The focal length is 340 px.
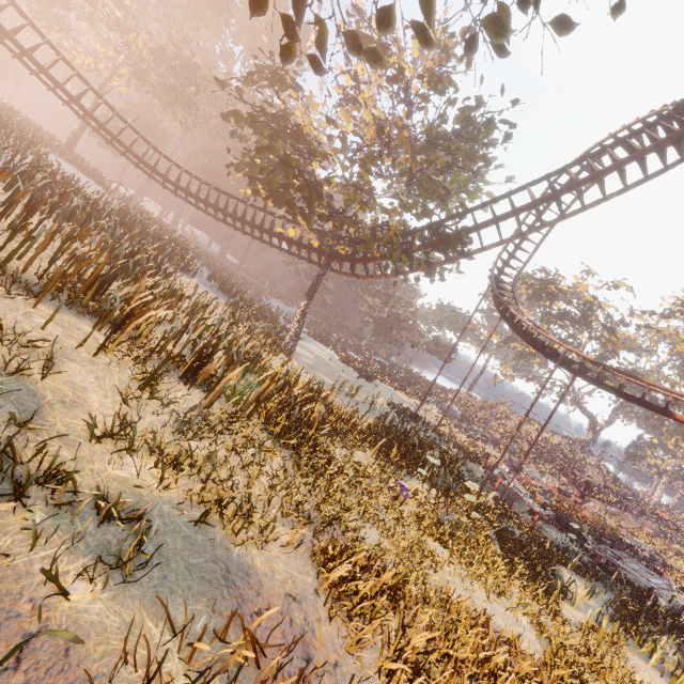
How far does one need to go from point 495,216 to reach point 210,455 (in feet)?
59.1

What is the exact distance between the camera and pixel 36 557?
263 centimetres

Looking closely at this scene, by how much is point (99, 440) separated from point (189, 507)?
1.35 m

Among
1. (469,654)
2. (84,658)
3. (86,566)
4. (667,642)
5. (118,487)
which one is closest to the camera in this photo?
(84,658)

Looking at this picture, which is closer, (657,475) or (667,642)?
(667,642)

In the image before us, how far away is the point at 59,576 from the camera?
2.62 meters

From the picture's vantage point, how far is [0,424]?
10.9 feet

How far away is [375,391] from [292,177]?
2000 cm

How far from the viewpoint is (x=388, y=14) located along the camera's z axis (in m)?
3.69

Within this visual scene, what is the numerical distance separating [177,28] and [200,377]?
155ft

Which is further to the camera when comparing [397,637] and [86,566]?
[397,637]

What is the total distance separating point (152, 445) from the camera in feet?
14.7

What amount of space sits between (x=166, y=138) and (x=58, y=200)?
162ft

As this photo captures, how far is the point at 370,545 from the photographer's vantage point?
6676 mm

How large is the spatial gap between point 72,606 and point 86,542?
0.59 metres

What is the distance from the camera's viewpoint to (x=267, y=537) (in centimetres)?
463

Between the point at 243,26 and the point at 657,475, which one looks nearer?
the point at 243,26

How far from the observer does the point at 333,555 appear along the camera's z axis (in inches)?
207

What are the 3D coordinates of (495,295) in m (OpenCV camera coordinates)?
(11.25, -3.41, 25.09)

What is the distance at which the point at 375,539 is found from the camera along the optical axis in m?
7.49

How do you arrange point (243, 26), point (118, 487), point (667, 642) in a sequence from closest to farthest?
point (118, 487)
point (667, 642)
point (243, 26)

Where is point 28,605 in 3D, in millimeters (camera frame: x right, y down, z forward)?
(-2144, 1801, 2338)

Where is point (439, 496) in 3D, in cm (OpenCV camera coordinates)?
(356, 562, 1244)
